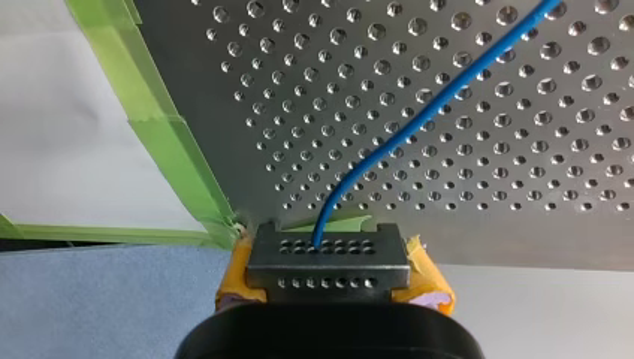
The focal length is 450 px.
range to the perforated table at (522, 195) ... 292 mm
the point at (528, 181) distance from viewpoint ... 282 mm
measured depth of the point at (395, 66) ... 244 mm
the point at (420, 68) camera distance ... 242 mm
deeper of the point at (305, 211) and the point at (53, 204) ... The point at (53, 204)
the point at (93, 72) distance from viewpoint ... 296 mm
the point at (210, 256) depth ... 453 mm
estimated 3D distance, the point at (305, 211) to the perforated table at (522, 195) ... 155 mm
